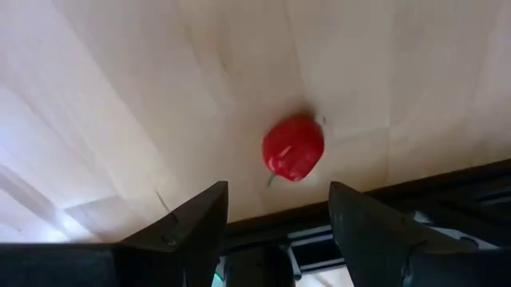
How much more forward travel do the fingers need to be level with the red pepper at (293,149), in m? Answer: 0.033
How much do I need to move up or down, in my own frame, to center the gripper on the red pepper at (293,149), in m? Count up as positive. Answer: 0.007
